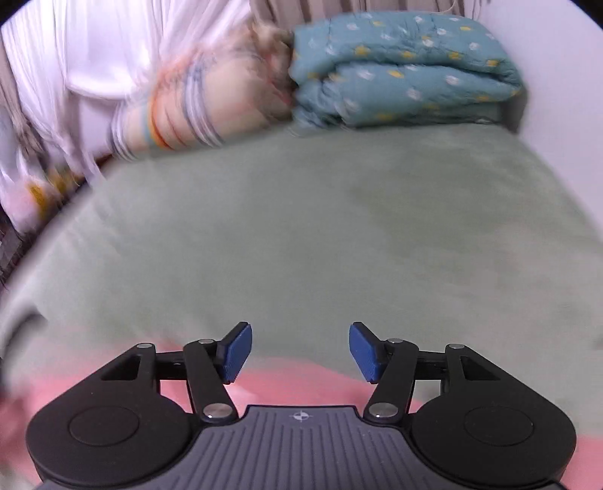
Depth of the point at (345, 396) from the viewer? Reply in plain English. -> The point at (345, 396) has a depth from the camera of 229 mm.
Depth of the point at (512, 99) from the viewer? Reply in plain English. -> The point at (512, 99) has a depth from the camera of 555 mm.
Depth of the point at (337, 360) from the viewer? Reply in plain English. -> The point at (337, 360) has a depth from the camera of 259 mm.
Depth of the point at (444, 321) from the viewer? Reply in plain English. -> The point at (444, 321) has a depth from the camera of 271 mm.
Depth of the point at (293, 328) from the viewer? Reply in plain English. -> The point at (293, 328) has a depth from the camera of 291 mm.
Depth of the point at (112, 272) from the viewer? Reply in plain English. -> The point at (112, 272) has a depth from the camera of 389 mm.
